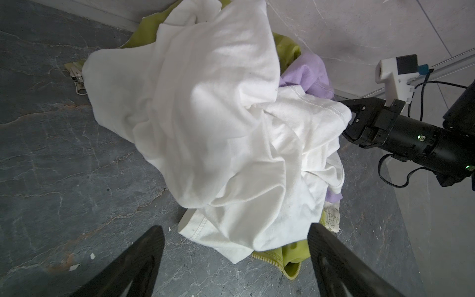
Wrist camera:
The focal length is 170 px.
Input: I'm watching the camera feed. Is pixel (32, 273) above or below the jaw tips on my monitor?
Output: In the camera image, pixel (32, 273) is below the jaw tips.
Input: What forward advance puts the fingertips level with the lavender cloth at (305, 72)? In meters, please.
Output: Around 0.180 m to go.
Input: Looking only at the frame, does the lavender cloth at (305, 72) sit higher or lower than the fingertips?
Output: The lavender cloth at (305, 72) is higher in the frame.
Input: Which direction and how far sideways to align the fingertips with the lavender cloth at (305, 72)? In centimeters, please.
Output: 9.7 cm to the right or so.
